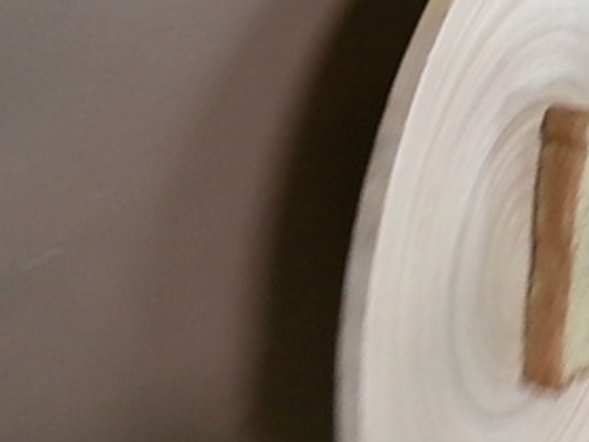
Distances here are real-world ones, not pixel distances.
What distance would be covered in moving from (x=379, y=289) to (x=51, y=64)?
86 millimetres

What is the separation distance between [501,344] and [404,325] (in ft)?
0.278

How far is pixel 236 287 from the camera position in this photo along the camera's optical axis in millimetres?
199

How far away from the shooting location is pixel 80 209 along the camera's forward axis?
0.164m

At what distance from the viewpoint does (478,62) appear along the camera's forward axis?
0.241 m

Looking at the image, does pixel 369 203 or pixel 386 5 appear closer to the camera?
pixel 369 203

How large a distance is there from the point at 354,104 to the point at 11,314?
107 millimetres

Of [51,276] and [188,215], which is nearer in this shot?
[51,276]

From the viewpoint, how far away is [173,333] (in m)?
0.186

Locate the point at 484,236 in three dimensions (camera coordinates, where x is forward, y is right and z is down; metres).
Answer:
(0.269, 0.064, 0.005)

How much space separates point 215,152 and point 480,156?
0.102 metres

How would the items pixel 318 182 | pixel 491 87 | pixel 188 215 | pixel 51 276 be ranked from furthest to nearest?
1. pixel 491 87
2. pixel 318 182
3. pixel 188 215
4. pixel 51 276

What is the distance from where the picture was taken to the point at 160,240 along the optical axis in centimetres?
18.0

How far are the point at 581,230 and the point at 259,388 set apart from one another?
0.142m

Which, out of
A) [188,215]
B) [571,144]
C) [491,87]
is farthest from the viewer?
[571,144]

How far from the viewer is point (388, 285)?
0.201m

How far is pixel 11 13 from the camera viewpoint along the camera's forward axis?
15.0 cm

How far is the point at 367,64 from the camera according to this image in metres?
0.225

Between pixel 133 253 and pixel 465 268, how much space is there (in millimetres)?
122

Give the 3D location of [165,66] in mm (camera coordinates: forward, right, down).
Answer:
(175, -26, -31)

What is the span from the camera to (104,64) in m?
0.165

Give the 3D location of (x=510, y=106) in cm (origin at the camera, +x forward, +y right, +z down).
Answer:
(26.7, 7.2, -3.8)

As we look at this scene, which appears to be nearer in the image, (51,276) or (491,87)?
(51,276)
